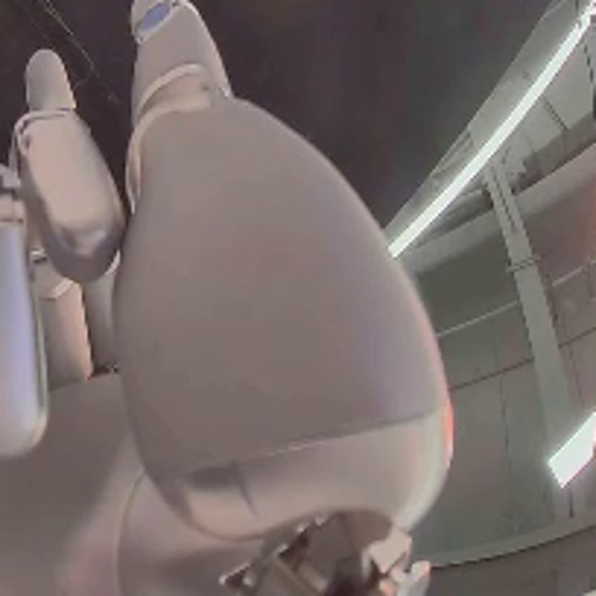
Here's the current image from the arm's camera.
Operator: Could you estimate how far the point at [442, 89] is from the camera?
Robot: ~121.5 centimetres.
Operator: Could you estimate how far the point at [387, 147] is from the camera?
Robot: ~125.7 centimetres.
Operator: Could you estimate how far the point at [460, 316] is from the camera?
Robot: ~275.9 centimetres.
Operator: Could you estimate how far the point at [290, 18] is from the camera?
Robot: ~97.8 centimetres.
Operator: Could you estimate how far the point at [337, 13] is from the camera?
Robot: ~100.6 centimetres.
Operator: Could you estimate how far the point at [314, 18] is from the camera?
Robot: ~99.6 centimetres.
